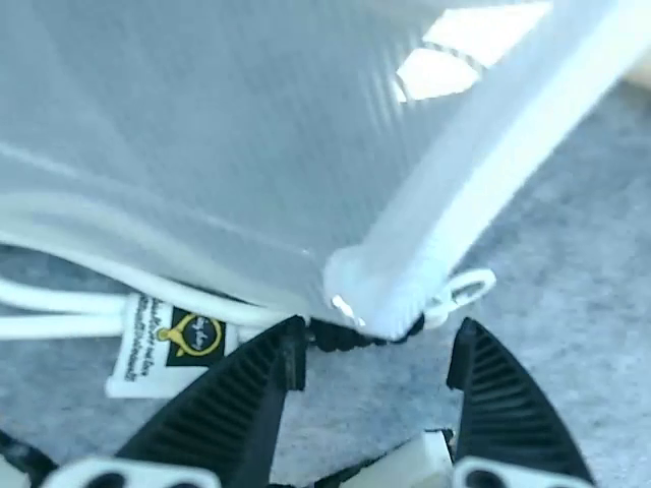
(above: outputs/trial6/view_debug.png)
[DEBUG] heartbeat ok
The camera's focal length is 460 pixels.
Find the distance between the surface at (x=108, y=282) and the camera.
5 in, roughly.
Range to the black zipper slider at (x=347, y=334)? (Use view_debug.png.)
It's 5 in away.
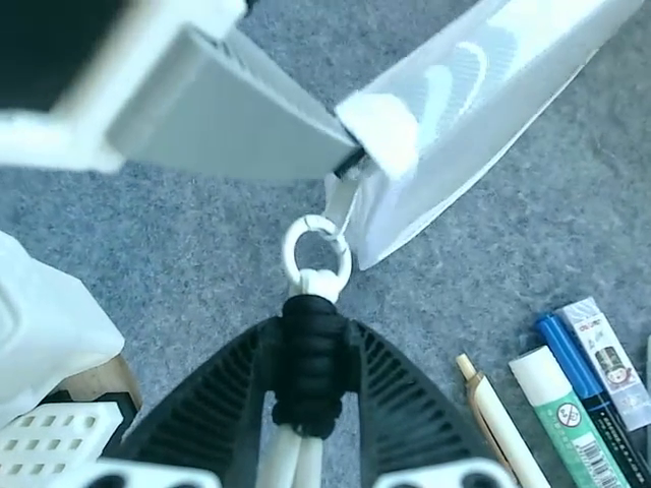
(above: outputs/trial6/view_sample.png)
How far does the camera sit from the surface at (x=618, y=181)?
10 in, roughly.
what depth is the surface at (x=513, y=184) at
Looks like 10 in.
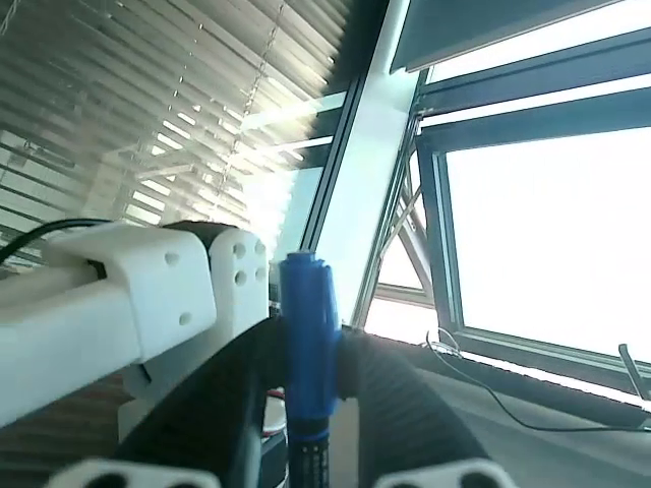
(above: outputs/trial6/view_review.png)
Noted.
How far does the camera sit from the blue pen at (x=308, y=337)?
Its depth is about 5 in.
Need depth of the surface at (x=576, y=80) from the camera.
That's 27 in.
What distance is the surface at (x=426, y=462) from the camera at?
It's roughly 3 in from the lens.
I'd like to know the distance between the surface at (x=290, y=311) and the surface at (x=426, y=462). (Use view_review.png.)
Roughly 2 in in a straight line.
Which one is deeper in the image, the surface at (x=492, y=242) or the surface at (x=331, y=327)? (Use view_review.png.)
I'd go with the surface at (x=492, y=242).
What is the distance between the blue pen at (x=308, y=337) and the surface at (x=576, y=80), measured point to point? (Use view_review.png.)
28 in or so.
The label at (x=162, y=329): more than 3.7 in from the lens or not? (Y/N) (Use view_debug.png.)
Y.
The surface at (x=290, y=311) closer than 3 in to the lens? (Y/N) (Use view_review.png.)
N.
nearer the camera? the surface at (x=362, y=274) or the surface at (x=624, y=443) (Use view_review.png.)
That's the surface at (x=624, y=443).
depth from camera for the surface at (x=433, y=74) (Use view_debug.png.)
About 4 in.
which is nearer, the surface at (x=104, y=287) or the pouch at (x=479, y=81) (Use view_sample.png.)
It's the pouch at (x=479, y=81).
